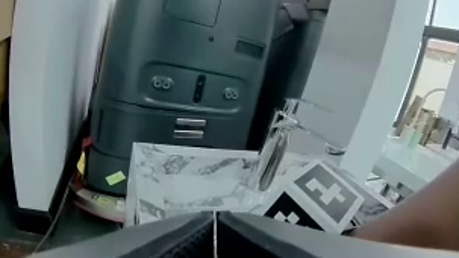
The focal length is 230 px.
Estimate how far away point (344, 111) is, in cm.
59.4
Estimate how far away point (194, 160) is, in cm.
38.1
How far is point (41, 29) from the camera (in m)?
0.438
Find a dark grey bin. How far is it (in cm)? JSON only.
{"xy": [193, 43], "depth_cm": 64.9}
